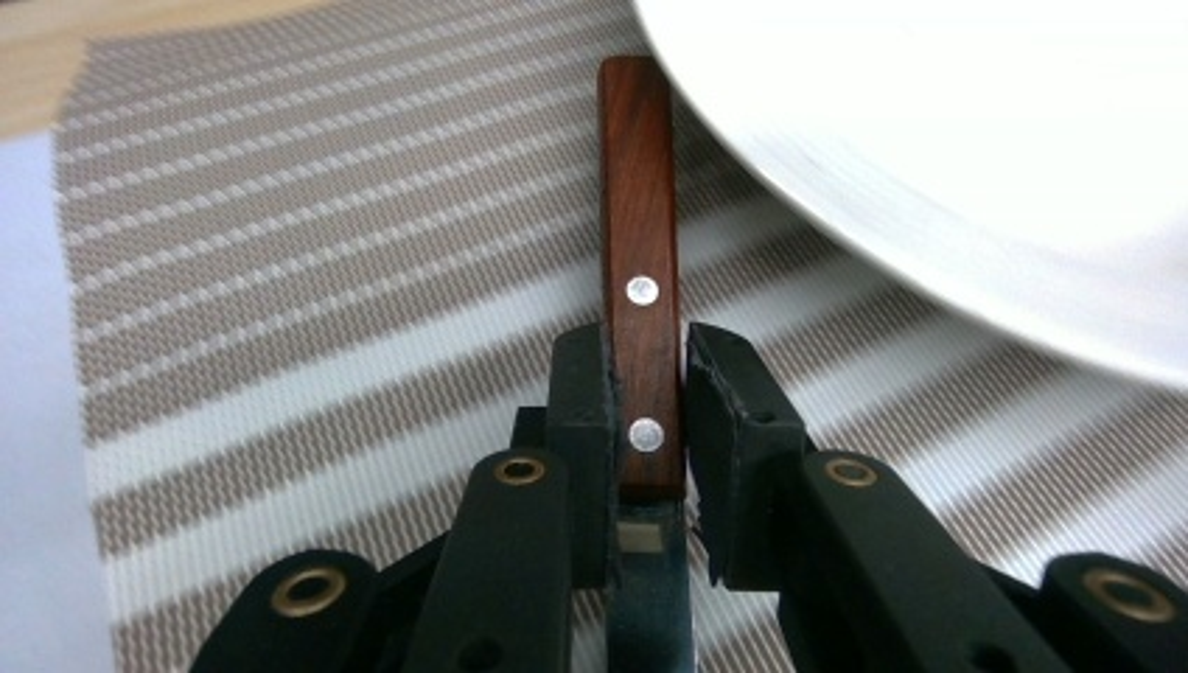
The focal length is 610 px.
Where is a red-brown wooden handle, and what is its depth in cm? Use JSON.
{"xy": [631, 85], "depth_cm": 11.4}
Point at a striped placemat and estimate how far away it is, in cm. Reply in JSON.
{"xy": [329, 161], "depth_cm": 14.7}
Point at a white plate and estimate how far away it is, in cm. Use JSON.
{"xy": [968, 127], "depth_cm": 15.4}
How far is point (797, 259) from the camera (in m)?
0.139
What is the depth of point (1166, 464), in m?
0.120
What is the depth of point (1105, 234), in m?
0.136
